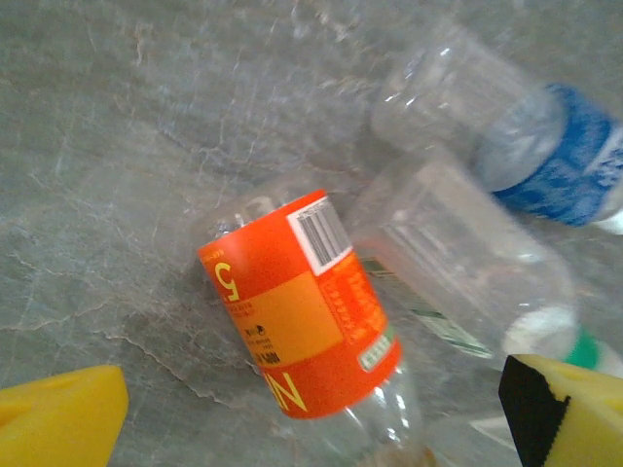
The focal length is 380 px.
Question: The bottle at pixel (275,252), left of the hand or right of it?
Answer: left

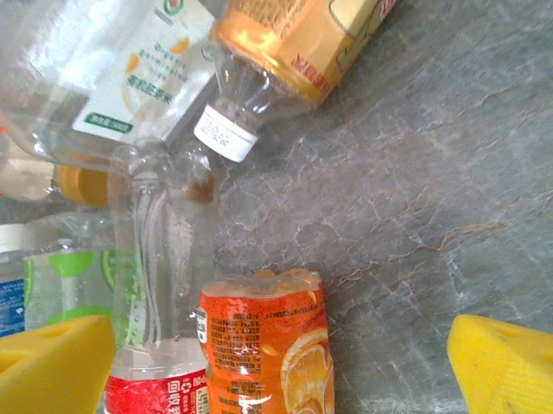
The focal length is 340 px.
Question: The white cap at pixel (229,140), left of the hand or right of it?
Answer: left

